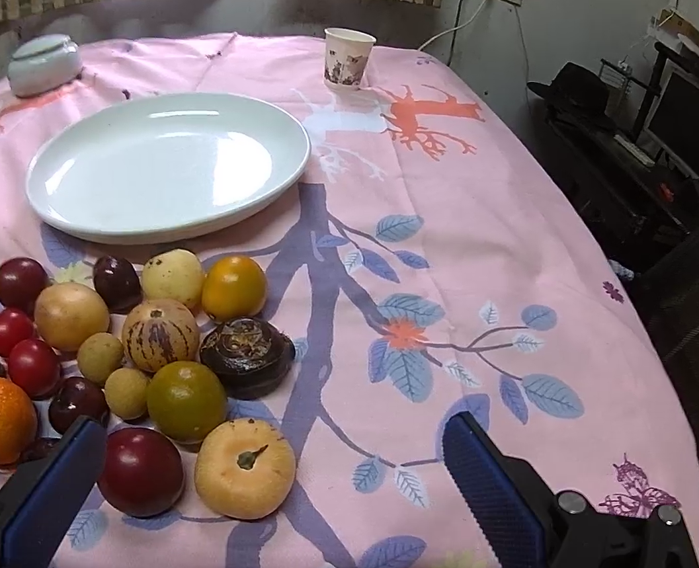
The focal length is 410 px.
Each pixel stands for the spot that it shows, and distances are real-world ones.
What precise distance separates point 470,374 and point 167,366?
0.169 metres

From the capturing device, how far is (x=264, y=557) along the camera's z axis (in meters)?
0.140

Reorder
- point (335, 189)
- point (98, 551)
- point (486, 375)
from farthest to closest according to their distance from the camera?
point (335, 189), point (486, 375), point (98, 551)

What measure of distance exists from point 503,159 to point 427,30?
3.089ft

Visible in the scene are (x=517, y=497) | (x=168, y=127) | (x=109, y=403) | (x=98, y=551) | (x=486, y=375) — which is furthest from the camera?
(x=168, y=127)

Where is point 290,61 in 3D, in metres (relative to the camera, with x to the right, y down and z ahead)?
(-0.084, -0.377, 0.609)

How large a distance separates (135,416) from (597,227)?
1.171 m

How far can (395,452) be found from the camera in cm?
19.3

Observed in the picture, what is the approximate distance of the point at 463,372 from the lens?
231mm

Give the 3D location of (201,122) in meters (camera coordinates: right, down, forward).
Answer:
(-0.152, -0.176, 0.391)

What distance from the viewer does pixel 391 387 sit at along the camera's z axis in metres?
0.220

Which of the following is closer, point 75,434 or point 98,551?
point 75,434

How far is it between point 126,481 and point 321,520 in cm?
8.7

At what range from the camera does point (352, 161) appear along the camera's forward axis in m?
0.388

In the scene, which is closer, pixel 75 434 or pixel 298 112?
pixel 75 434

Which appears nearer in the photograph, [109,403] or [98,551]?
[98,551]

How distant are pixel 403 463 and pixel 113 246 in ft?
0.782

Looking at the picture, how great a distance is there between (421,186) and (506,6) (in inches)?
45.97

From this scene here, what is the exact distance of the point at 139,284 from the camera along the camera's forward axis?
0.226m

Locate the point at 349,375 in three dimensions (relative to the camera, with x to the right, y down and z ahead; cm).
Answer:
(0.1, 5.0, 22.3)

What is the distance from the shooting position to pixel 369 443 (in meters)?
0.195

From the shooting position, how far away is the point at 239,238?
284 mm

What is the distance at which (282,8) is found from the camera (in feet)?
3.386
